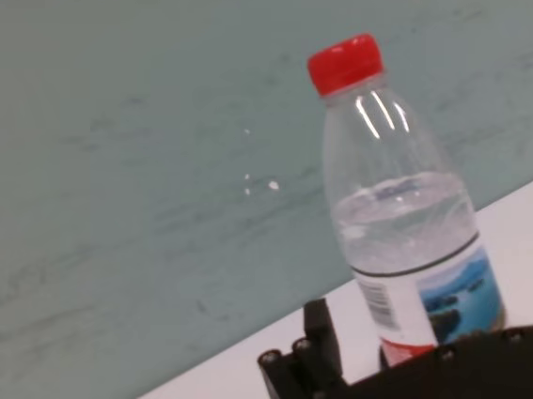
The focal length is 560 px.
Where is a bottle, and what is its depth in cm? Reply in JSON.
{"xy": [401, 211], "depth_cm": 23.8}
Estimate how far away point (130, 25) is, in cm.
48.0
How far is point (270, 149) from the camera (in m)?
0.539
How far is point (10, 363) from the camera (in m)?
0.460
